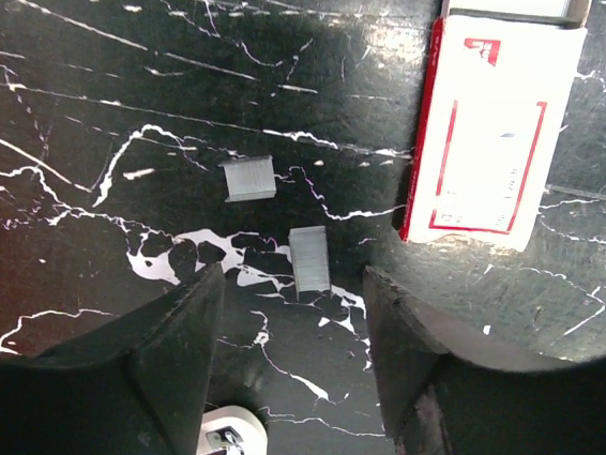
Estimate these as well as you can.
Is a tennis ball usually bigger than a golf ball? Yes, a tennis ball is bigger than a golf ball.
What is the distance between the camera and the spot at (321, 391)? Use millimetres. 173
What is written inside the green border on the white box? The border is red, not green.
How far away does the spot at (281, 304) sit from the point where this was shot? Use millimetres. 160
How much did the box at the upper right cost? The photo doesn't show what the box cost.
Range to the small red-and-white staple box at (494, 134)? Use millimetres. 124
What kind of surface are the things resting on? A black, marble-like surface with white veins.
